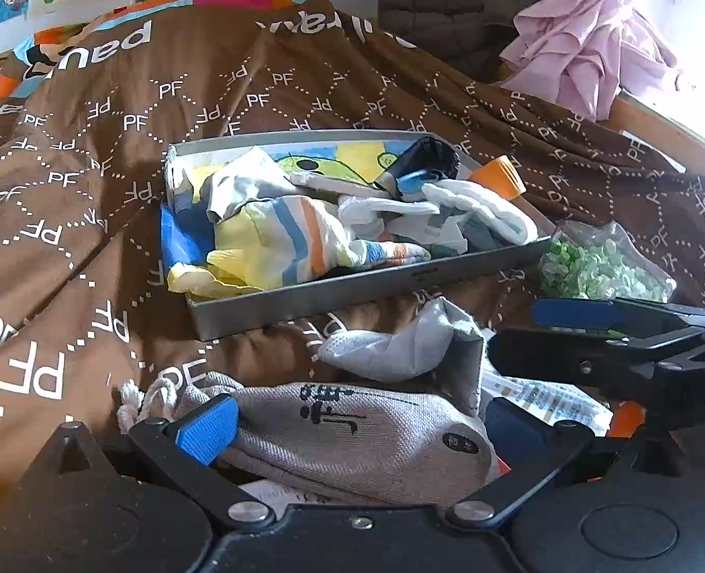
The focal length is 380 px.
Input: Measure the straight-line distance from the grey drawstring pouch @ (358,437) to the white face mask @ (399,347). In mm, please.
Output: about 58 millimeters
Input: How far from the camera would you say the white face mask @ (399,347) is, in mm?
Output: about 181 millimeters
Input: Estimate the distance between the camera and the grey tray @ (358,293). In mm, please.
Output: about 265 millimeters
Input: What's the depth of the grey drawstring pouch @ (358,437) in this frame, in mm?
Output: about 134 millimeters
Input: Please report the distance between the lens and pixel (367,514). In mm, please.
Output: about 58 millimeters
Input: quick q: pixel (499,426) farther from cam than pixel (226,65)? Yes or no?
Output: no
Input: I'd like the distance from the camera to pixel (257,31). In mm, please.
Output: about 515 millimeters
